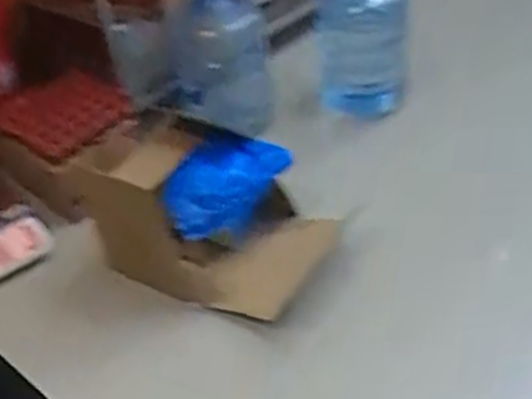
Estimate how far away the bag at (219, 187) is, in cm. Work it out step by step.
Edges: (258, 139), (186, 240)
Physical size ≈ 29.6 cm
Size in the image = √((258 - 186)² + (240 - 139)²) = 124 px
Focal length ≈ 770 px
Distance from the camera = focal length × physical size / size in the image = 770 × 29.6 / 124 = 183.8 cm
